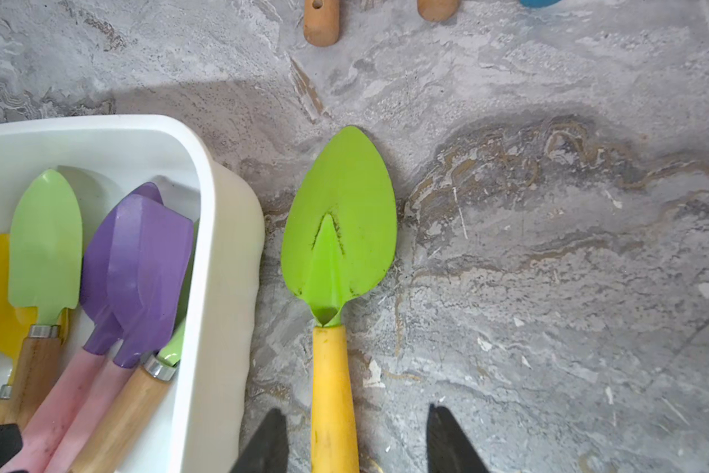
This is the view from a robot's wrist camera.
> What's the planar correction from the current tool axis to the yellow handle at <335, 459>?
0.5 in left, 3.4 in down.
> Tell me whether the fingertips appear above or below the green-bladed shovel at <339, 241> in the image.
Below.
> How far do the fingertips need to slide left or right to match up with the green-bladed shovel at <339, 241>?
0.5 in left.
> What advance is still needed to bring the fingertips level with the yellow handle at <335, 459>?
Roughly 1.9 in.
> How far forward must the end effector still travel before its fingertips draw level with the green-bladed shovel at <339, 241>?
Roughly 4.3 in.
